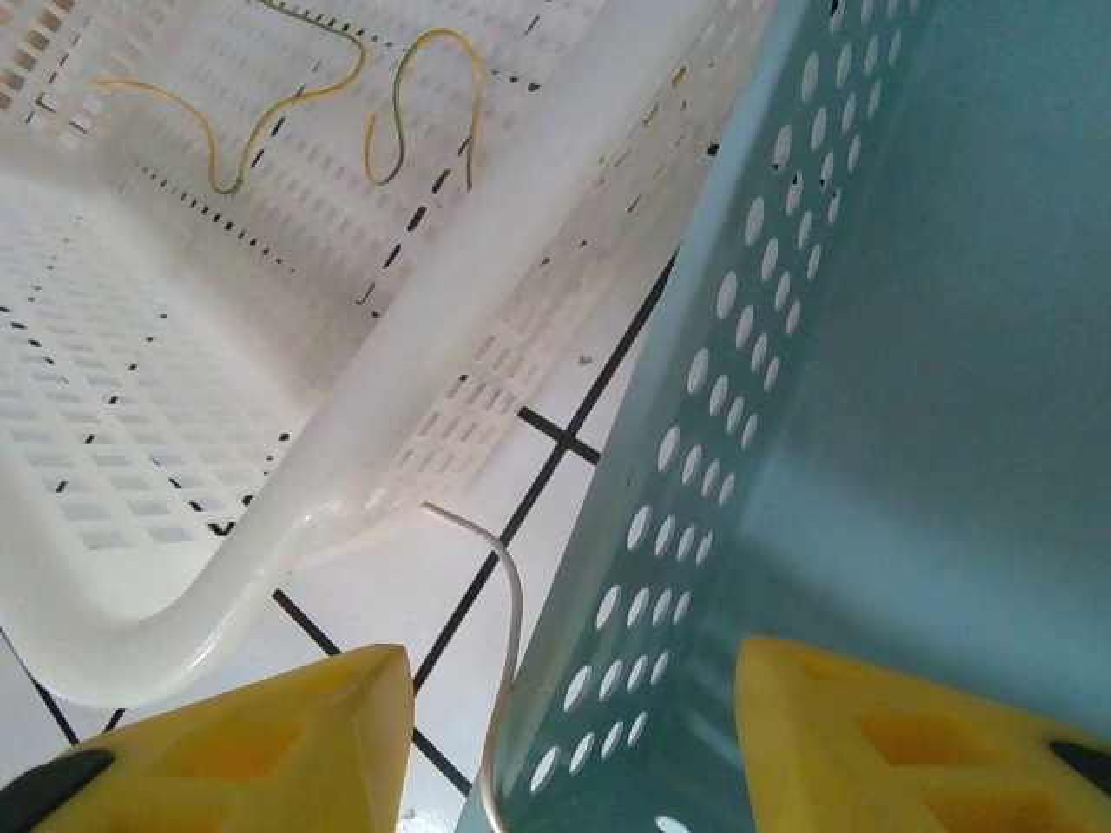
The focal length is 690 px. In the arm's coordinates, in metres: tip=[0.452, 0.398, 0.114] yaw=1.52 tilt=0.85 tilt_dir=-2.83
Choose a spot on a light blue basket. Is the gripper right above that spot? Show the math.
Light blue basket: at (858, 455)
Going straight down, the gripper lands at: (705, 662)
Error right in the picture ≈ 0.044 m
Error up in the picture ≈ 0.048 m
Picture right, in the arm's axes = (cos(yaw), sin(yaw)) = (cos(1.52), sin(1.52)) = (0.051, 0.999)
Picture up, in the arm's axes = (-sin(yaw), cos(yaw)) = (-0.999, 0.051)
Move = error right · picture right + error up · picture up = 0.044 · (0.051, 0.999) + 0.048 · (-0.999, 0.051) = (-0.046, 0.046) m
New position = tip + move = (0.452, 0.398) + (-0.046, 0.046) = (0.406, 0.444) m
Length of the move = √((-0.046)² + 0.046²) = 0.065 m
Lined up (within 0.02 m)? 0.065 ≥ 0.02, so no
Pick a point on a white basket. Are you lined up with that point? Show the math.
White basket: at (183, 321)
Going straight down, the gripper lands at: (705, 662)
Error right in the picture ≈ -0.205 m
Error up in the picture ≈ 0.137 m
Picture right, in the arm's axes = (cos(yaw), sin(yaw)) = (cos(1.52), sin(1.52)) = (0.051, 0.999)
Picture up, in the arm's axes = (-sin(yaw), cos(yaw)) = (-0.999, 0.051)
Move = error right · picture right + error up · picture up = -0.205 · (0.051, 0.999) + 0.137 · (-0.999, 0.051) = (-0.147, -0.198) m
New position = tip + move = (0.452, 0.398) + (-0.147, -0.198) = (0.305, 0.200) m
Length of the move = √((-0.147)² + (-0.198)²) = 0.247 m
Lined up (within 0.02 m)? 0.247 ≥ 0.02, so no
